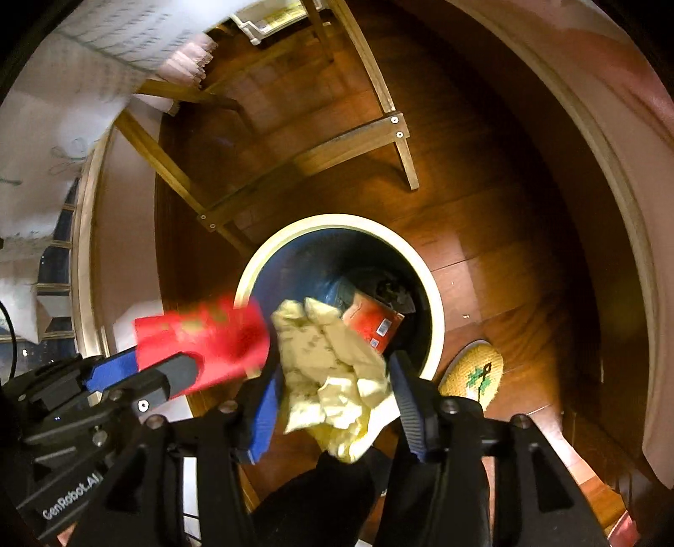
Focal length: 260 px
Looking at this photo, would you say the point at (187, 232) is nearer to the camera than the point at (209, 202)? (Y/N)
N.
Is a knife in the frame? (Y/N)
N.
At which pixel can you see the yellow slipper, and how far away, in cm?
(473, 370), 38.9 cm
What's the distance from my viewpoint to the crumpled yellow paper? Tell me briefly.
The estimated depth of the crumpled yellow paper from the camera is 11.0 cm.
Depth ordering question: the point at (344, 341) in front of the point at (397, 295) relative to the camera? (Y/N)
Y.
